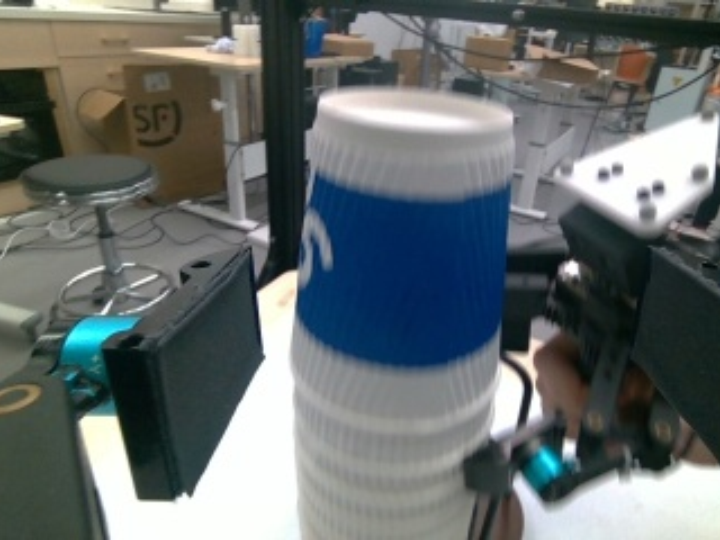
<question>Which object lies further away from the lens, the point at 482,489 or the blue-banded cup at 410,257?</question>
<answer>The point at 482,489, it's more distant.</answer>
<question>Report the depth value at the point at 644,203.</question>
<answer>The camera is 170 mm from the point at 644,203.</answer>
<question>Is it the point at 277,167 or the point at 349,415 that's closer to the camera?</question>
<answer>The point at 349,415, by the look of it.</answer>
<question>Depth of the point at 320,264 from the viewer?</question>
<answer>That's 157 mm.</answer>
